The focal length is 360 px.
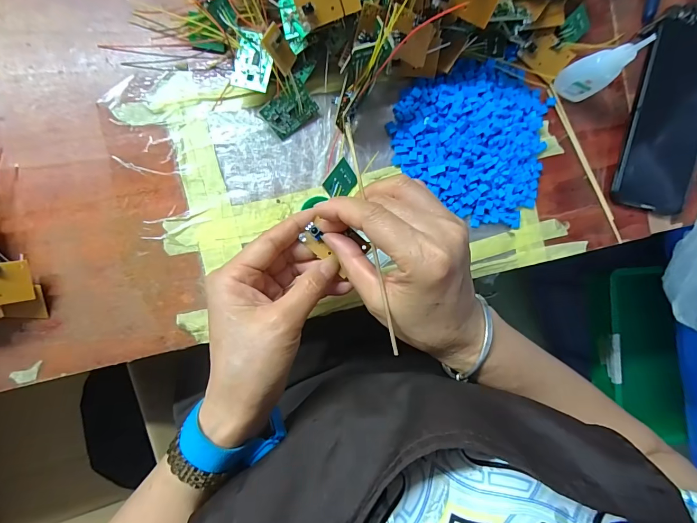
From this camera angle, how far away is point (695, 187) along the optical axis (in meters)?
0.376

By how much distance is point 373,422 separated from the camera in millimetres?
227

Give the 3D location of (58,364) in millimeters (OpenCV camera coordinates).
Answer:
(-236, 84, 295)

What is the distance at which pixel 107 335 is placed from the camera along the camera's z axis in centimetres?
29.9

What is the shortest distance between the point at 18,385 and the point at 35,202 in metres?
0.149

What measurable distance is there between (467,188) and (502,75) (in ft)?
0.371

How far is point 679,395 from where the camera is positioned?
76.1 centimetres

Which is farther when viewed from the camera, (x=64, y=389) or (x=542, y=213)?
(x=64, y=389)

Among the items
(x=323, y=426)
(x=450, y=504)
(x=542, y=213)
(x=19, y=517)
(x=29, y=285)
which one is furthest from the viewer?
(x=19, y=517)

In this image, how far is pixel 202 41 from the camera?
1.009 ft

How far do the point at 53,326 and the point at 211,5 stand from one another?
288 millimetres

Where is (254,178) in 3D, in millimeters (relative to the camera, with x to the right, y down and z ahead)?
(-82, -72, 314)

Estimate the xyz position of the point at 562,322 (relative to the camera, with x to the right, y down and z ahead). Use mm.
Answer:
(637, 180, 1079)

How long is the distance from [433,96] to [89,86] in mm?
292

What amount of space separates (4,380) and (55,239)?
4.78 inches

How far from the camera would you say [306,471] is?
0.663ft

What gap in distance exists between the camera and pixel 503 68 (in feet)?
1.121

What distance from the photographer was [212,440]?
0.687ft

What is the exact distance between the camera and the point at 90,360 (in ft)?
0.977

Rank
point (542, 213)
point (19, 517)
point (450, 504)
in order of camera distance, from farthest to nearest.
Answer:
point (19, 517) → point (542, 213) → point (450, 504)

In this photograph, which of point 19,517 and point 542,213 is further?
point 19,517

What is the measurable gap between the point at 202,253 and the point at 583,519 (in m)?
0.300

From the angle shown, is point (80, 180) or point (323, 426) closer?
point (323, 426)
